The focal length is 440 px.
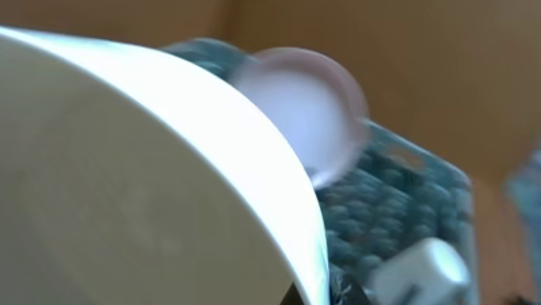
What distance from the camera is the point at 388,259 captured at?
564 mm

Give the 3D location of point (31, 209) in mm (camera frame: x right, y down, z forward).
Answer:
(-67, 16, 135)

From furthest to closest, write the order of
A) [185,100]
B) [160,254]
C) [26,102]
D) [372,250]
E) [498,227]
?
1. [498,227]
2. [372,250]
3. [160,254]
4. [26,102]
5. [185,100]

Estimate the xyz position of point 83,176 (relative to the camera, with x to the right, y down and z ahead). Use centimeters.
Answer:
(-5.2, 0.7, 13.2)

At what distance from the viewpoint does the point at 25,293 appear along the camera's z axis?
135 mm

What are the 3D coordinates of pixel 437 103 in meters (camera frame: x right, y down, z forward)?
(0.374, -0.109, 0.948)

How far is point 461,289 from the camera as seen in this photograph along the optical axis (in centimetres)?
45.2

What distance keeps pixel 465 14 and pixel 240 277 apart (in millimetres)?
893

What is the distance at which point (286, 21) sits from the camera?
101.8 centimetres

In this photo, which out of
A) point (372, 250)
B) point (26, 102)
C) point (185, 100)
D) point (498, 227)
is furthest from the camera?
point (498, 227)

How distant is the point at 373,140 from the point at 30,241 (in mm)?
644

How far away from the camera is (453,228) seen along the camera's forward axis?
57.7 centimetres

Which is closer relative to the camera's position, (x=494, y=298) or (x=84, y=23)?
(x=494, y=298)

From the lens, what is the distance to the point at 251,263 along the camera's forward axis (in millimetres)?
128

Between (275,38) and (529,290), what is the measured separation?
739 mm

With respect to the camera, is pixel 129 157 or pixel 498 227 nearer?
pixel 129 157

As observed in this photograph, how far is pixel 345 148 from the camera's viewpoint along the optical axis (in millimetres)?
566

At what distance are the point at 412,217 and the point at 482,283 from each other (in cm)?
14.2

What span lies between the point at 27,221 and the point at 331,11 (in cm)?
91.9

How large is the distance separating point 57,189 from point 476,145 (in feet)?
3.188

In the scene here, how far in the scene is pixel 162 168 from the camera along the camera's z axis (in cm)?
12.7

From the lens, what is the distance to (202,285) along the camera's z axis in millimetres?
137

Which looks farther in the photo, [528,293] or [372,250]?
[528,293]
